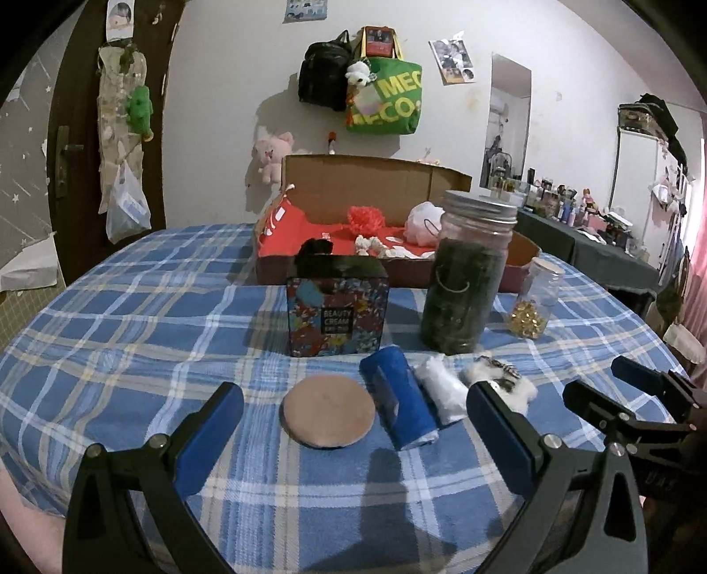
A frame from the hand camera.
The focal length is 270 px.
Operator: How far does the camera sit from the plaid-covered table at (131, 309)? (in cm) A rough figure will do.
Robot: 22 cm
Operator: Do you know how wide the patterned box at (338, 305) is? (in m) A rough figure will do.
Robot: 0.07 m
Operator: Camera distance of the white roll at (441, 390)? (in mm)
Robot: 156 mm
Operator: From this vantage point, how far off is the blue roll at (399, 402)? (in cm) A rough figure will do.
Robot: 15 cm
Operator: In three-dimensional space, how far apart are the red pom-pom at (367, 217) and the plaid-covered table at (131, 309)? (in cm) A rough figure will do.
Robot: 36 cm
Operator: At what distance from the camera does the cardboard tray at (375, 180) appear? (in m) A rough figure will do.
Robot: 0.48 m
